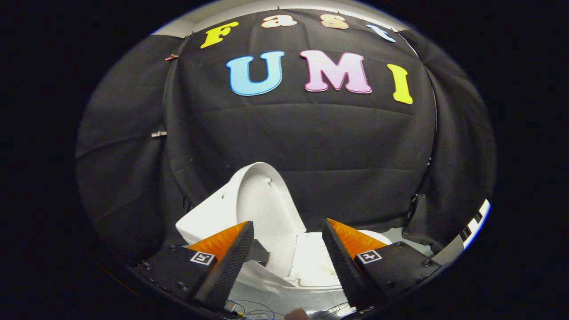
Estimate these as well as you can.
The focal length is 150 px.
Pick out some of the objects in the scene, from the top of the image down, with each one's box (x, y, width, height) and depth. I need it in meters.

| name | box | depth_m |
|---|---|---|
| pink letter | [300, 50, 72, 44] | 0.522 |
| blue letter | [226, 51, 58, 45] | 0.613 |

